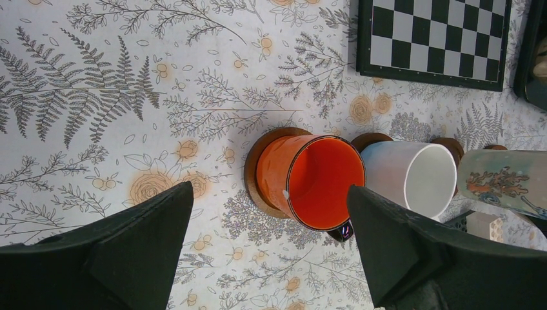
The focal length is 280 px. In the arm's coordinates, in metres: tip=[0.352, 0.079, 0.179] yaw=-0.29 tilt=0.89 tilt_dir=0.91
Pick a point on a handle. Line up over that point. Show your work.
Handle: pixel (342, 232)
Spot straight below the gripper: (209, 166)
Error right in the picture ≈ 0.120 m
Error up in the picture ≈ -0.066 m
Picture right, in the arm's axes = (cos(yaw), sin(yaw)) = (cos(-0.29), sin(-0.29)) = (0.958, -0.286)
Picture up, in the arm's axes = (-sin(yaw), cos(yaw)) = (0.286, 0.958)
Move = error right × picture right + error up × picture up = 0.120 × (0.958, -0.286) + (-0.066) × (0.286, 0.958) = (0.096, -0.098) m
New position = tip + move = (0.352, 0.079) + (0.096, -0.098) = (0.448, -0.019) m
Length of the move = √(0.096² + (-0.098)²) = 0.137 m
Lined up already (within 0.02 m)? 0.137 ≥ 0.02, so no
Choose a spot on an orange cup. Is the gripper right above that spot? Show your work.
Orange cup: pixel (310, 166)
Spot straight below the gripper: (209, 166)
Error right in the picture ≈ 0.118 m
Error up in the picture ≈ -0.003 m
Picture right, in the arm's axes = (cos(yaw), sin(yaw)) = (cos(-0.29), sin(-0.29)) = (0.958, -0.286)
Picture up, in the arm's axes = (-sin(yaw), cos(yaw)) = (0.286, 0.958)
Move = error right × picture right + error up × picture up = 0.118 × (0.958, -0.286) + (-0.003) × (0.286, 0.958) = (0.112, -0.037) m
New position = tip + move = (0.352, 0.079) + (0.112, -0.037) = (0.464, 0.042) m
Length of the move = √(0.112² + (-0.037)²) = 0.118 m
Lined up (within 0.02 m)? 0.118 ≥ 0.02, so no
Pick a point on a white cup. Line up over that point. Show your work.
White cup: pixel (420, 190)
Spot straight below the gripper: (209, 166)
Error right in the picture ≈ 0.257 m
Error up in the picture ≈ -0.036 m
Picture right, in the arm's axes = (cos(yaw), sin(yaw)) = (cos(-0.29), sin(-0.29)) = (0.958, -0.286)
Picture up, in the arm's axes = (-sin(yaw), cos(yaw)) = (0.286, 0.958)
Move = error right × picture right + error up × picture up = 0.257 × (0.958, -0.286) + (-0.036) × (0.286, 0.958) = (0.236, -0.108) m
New position = tip + move = (0.352, 0.079) + (0.236, -0.108) = (0.588, -0.029) m
Length of the move = √(0.236² + (-0.108)²) = 0.260 m
Lined up already (within 0.02 m)? 0.260 ≥ 0.02, so no
